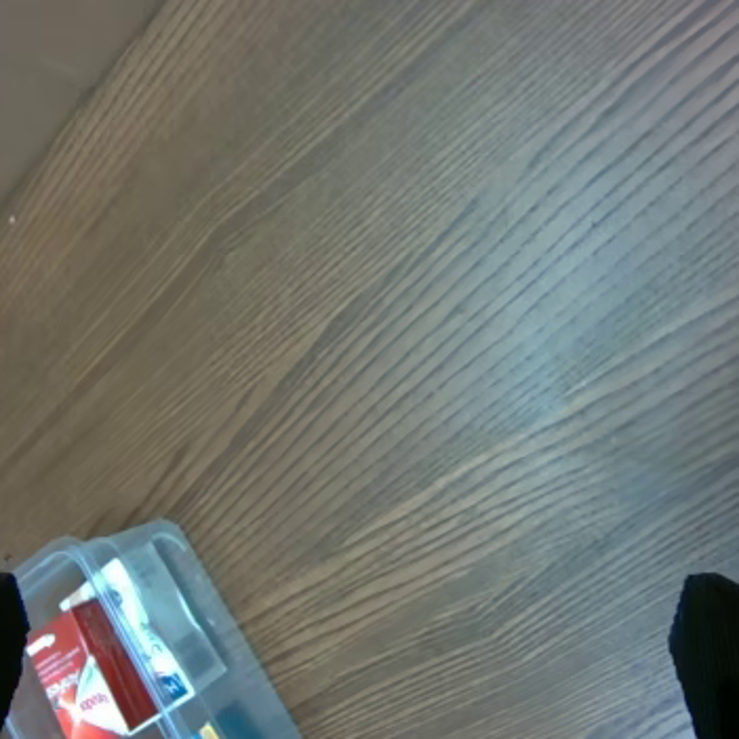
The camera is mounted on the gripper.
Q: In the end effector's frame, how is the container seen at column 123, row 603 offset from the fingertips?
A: 13.6 cm to the left, 24.1 cm down and 25.0 cm forward
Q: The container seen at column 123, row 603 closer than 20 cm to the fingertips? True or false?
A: false
